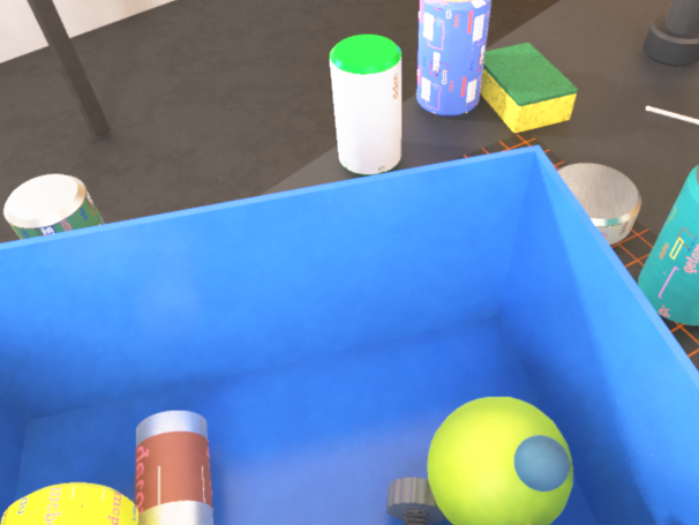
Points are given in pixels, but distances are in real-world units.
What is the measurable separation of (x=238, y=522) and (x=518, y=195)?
281 mm

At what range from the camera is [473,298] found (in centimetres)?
44.6

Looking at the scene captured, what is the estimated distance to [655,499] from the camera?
0.285 meters

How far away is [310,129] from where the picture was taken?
6.968ft

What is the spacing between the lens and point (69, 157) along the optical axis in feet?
6.871

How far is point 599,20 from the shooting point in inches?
31.55

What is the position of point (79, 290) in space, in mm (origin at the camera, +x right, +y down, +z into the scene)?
(-160, 17, 353)

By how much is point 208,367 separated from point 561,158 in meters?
0.417

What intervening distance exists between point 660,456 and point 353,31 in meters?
2.572

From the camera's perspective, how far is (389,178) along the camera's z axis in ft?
1.115

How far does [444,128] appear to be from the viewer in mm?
655

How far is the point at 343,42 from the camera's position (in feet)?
1.803

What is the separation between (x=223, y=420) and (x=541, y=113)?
1.508 feet

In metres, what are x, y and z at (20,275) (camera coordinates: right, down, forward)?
(-0.184, 0.007, 0.335)

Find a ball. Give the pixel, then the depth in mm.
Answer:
(541, 463), 267 mm
